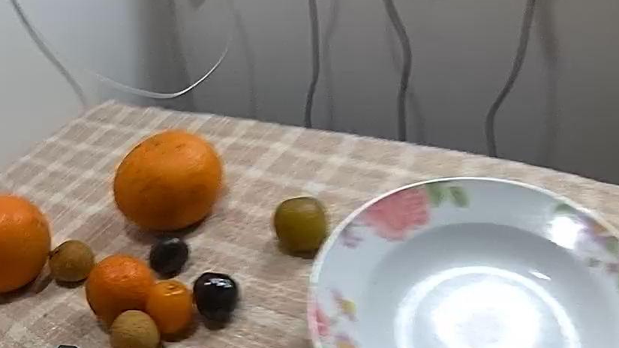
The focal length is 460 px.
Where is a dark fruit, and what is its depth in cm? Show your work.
Location: (214, 293)
Opposite edges: (216, 273), (216, 324)
Size in the image = 324 - 273 = 51 px
Actual size ≈ 2.6 cm
Distance from the camera = focal length · actual size / size in the image = 460 · 2.6 / 51 = 23.5 cm
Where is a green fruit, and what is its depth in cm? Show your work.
Location: (302, 226)
Opposite edges: (297, 198), (303, 252)
Size in the image = √((303 - 297)² + (252 - 198)²) = 54 px
Actual size ≈ 3.1 cm
Distance from the camera = focal length · actual size / size in the image = 460 · 3.1 / 54 = 26.4 cm
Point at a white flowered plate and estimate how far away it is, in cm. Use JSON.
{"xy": [502, 276], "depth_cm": 22.1}
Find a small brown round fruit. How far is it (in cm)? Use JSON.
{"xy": [135, 334], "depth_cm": 21.5}
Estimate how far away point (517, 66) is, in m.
0.412
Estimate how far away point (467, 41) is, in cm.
42.7
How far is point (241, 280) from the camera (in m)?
0.263
